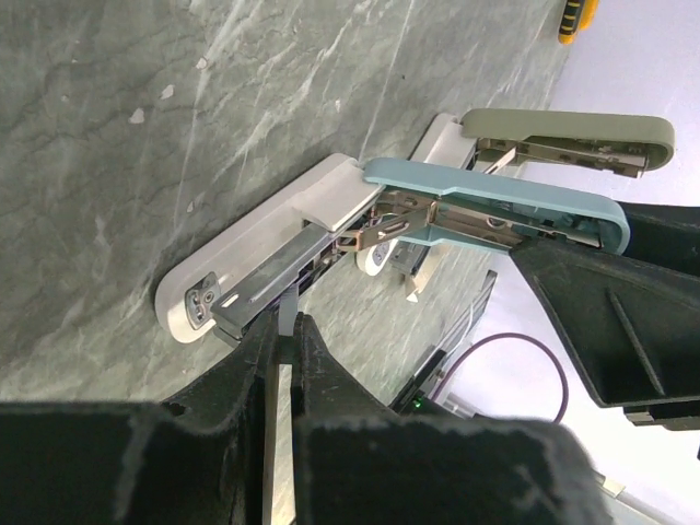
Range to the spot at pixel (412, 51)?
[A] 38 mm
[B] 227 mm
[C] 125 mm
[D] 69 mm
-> B
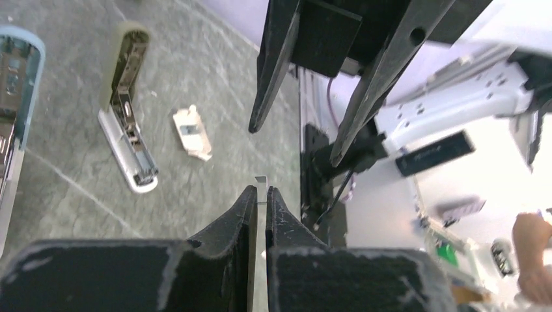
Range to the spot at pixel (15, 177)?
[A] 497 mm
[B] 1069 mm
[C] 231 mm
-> C
